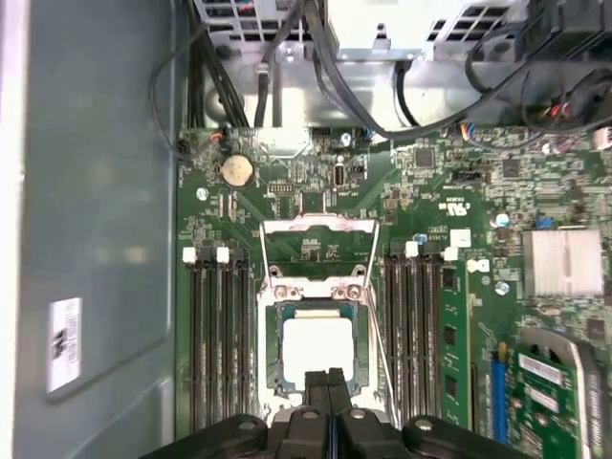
Looking through the camera, the green board seen at (450, 191) is about 24.9 cm away.
Looking through the camera, the surface at (251, 424) is about 10.3 cm away.
Looking through the camera, the surface at (126, 322) is about 18.0 cm away.
Looking through the camera, the thin lever seen at (382, 348) is about 24.0 cm away.
